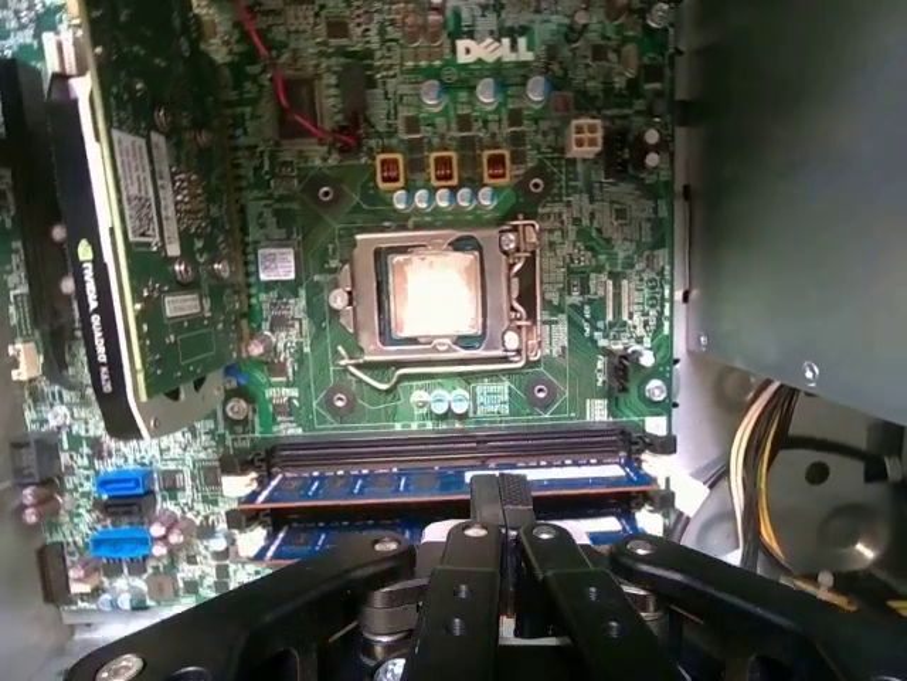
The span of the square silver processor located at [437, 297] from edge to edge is 0.032 m.
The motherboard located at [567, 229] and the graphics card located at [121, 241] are 0.140 m apart.
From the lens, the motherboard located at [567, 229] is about 0.202 m away.
